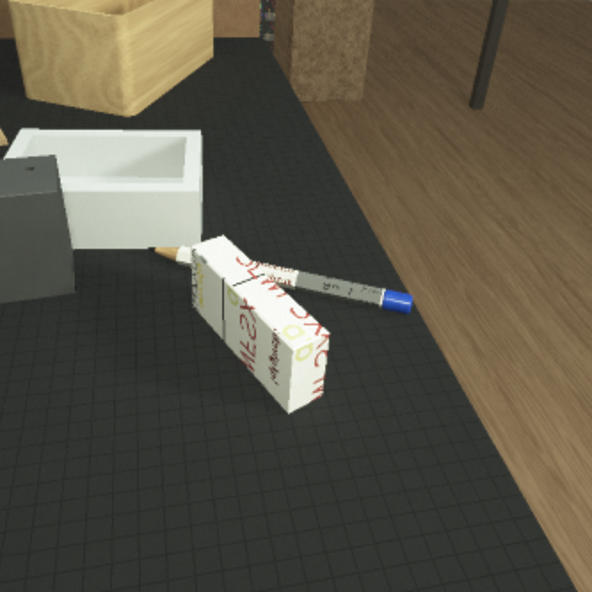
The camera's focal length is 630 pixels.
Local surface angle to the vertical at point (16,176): 89 degrees
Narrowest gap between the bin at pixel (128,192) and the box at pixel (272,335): 4.6cm
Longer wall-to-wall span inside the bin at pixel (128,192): 9.3cm
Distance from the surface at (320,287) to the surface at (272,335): 7.8cm
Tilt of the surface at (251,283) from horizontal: 0 degrees
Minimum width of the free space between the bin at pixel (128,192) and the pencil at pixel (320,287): 0.7cm
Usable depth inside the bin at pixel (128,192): 2.9cm
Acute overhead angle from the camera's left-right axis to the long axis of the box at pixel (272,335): 54 degrees
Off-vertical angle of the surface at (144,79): 0 degrees
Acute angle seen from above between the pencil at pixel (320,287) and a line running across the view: 15 degrees
